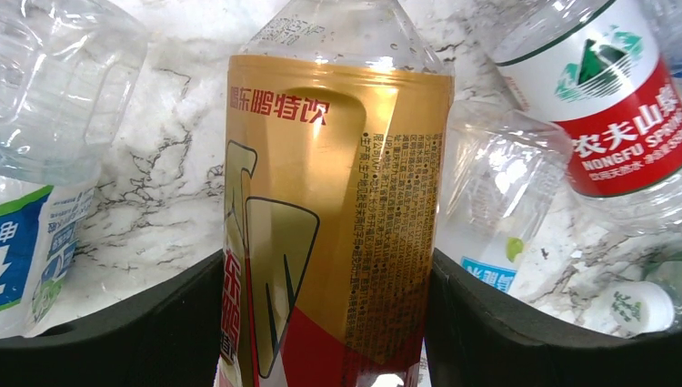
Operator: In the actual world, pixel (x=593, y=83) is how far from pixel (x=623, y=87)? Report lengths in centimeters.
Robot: 1.3 centimetres
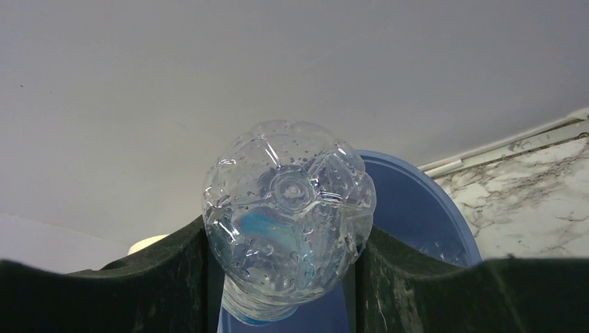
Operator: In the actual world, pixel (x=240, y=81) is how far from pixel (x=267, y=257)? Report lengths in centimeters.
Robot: 32.8 centimetres
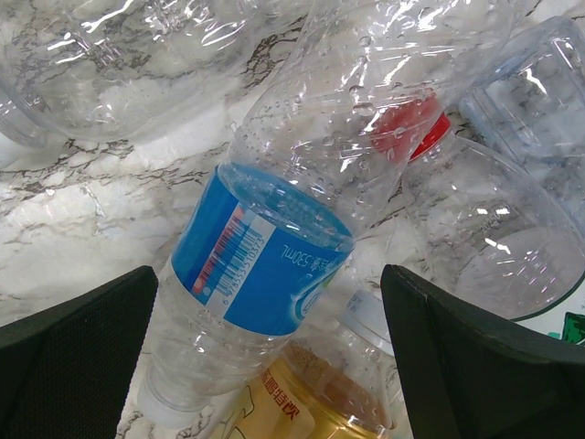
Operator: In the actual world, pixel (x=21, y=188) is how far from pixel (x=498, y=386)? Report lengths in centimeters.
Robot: 19.8 centimetres
